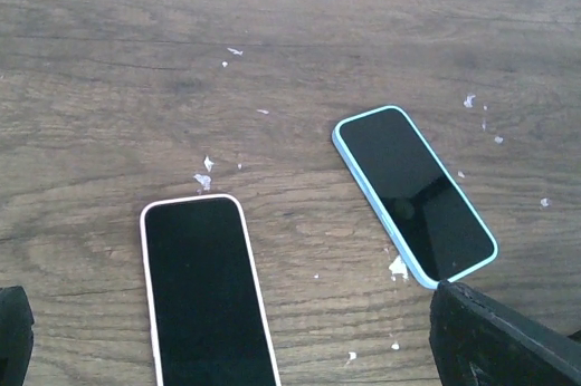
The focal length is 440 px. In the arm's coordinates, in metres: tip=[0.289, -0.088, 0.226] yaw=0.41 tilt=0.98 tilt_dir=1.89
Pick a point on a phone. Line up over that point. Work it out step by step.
Phone: at (215, 359)
Where the gripper would land: (186, 377)
Offset right in the image ≈ 0.017 m
Offset up in the image ≈ 0.010 m
Image right, in the arm's axes = (cos(yaw), sin(yaw)) = (cos(0.41), sin(0.41)) = (0.917, 0.399)
Image up, in the arm's axes = (-sin(yaw), cos(yaw)) = (-0.399, 0.917)
Move = offset right × image right + offset up × image up = 0.017 × (0.917, 0.399) + 0.010 × (-0.399, 0.917) = (0.012, 0.016) m
Target = tip + move = (0.289, -0.088) + (0.012, 0.016) = (0.301, -0.072) m
Distance to move = √(0.012² + 0.016²) = 0.02000 m
Lined up before the move (within 0.02 m)? 0.02000 ≥ 0.02, so no
